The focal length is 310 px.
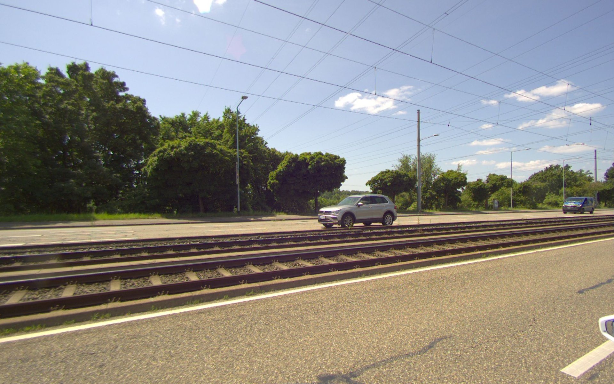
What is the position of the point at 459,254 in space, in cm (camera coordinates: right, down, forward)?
(361, 139, 758)

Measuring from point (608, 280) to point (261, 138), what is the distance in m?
41.8

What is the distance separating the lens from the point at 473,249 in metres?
8.14

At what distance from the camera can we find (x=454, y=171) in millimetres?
40311

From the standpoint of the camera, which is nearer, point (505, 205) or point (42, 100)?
point (42, 100)

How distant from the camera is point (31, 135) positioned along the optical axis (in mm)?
22827

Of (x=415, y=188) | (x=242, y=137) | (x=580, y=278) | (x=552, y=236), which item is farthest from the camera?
(x=242, y=137)

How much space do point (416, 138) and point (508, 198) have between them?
70.2 ft

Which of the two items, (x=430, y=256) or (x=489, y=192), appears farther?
(x=489, y=192)

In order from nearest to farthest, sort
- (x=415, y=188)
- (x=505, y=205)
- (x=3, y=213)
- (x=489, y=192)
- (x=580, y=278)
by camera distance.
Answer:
(x=580, y=278) < (x=3, y=213) < (x=415, y=188) < (x=505, y=205) < (x=489, y=192)

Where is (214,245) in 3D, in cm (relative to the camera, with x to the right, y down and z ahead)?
(-299, 156, 993)

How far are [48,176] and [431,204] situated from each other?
41403 mm

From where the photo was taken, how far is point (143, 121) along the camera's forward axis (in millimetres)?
26367

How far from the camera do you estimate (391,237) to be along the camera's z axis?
11.1 metres

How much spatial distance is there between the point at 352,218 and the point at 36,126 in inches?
1022

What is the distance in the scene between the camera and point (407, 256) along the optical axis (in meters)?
8.16

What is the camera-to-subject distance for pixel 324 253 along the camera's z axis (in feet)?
28.0

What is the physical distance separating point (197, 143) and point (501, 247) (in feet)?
63.9

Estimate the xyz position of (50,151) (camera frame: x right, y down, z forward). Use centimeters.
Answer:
(-2088, -333, 2536)

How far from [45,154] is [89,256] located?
69.8 ft

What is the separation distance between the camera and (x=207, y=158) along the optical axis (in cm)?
2243

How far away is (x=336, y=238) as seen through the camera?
1074 centimetres

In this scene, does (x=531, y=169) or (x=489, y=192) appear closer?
(x=489, y=192)
